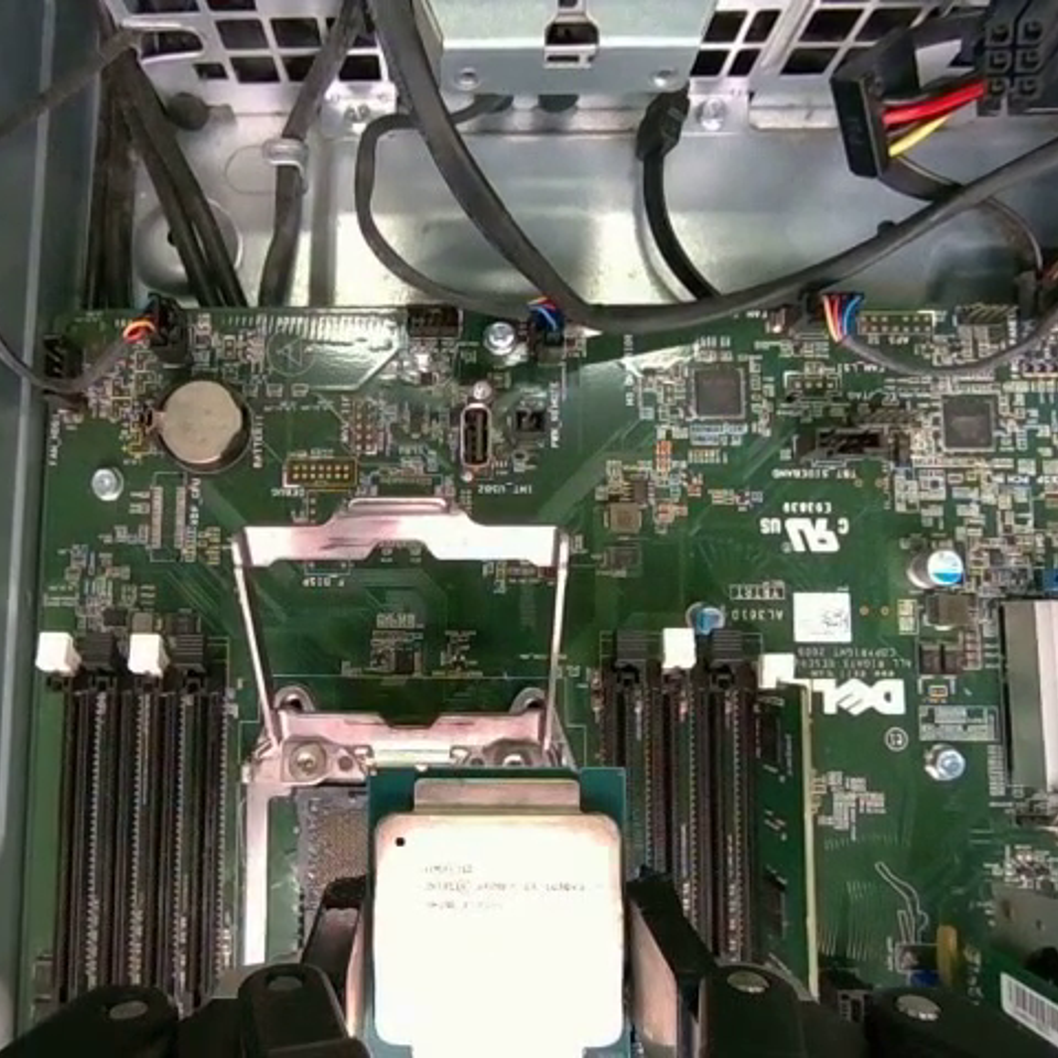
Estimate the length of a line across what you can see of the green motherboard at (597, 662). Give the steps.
Actual span ~ 21.3 cm
Edges: (62, 662), (1006, 662)
Span in the image = 1006 - 62 = 944 px
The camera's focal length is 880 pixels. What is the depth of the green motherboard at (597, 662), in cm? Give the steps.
Distance from the camera = focal length * actual span / span in the image = 880 * 21.3 / 944 = 19.9 cm
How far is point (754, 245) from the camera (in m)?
0.224
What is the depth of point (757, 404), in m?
0.206
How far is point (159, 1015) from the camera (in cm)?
10.4
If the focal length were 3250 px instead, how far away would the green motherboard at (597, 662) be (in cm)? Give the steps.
Distance from the camera = focal length * actual span / span in the image = 3250 * 21.3 / 944 = 73.3 cm
